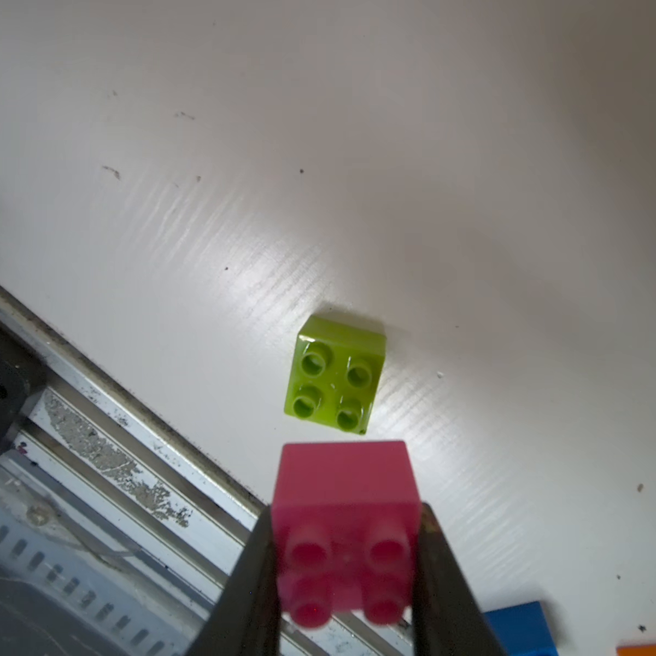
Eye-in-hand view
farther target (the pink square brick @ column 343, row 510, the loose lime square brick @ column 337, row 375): loose lime square brick
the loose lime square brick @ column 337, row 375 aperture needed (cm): 3.2
